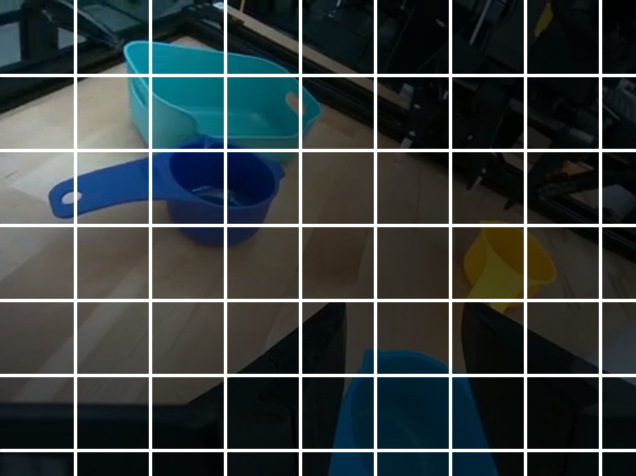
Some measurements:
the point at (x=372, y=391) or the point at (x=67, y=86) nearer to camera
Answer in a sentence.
Of the point at (x=372, y=391) and the point at (x=67, y=86), the camera is closer to the point at (x=372, y=391).

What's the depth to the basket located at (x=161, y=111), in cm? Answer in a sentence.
From the look of it, the basket located at (x=161, y=111) is 33.0 centimetres from the camera.

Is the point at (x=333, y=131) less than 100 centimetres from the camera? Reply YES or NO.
YES

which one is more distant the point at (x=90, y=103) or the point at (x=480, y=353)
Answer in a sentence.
Out of the point at (x=90, y=103) and the point at (x=480, y=353), the one further from the camera is the point at (x=90, y=103).

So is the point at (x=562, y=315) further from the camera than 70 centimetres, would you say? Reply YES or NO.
NO

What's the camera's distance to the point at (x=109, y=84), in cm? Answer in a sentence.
From the viewpoint of this photo, the point at (x=109, y=84) is 41.5 centimetres away.

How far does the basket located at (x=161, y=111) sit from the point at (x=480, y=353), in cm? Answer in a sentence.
As the crow flies, the point at (x=480, y=353) to the basket located at (x=161, y=111) is 30.8 centimetres.

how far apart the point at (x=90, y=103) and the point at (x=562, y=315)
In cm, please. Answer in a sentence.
distance from the point at (x=90, y=103) to the point at (x=562, y=315) is roughly 48.6 centimetres

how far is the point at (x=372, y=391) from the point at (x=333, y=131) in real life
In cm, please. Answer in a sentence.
The real-world distance between the point at (x=333, y=131) and the point at (x=372, y=391) is approximately 35.6 centimetres.

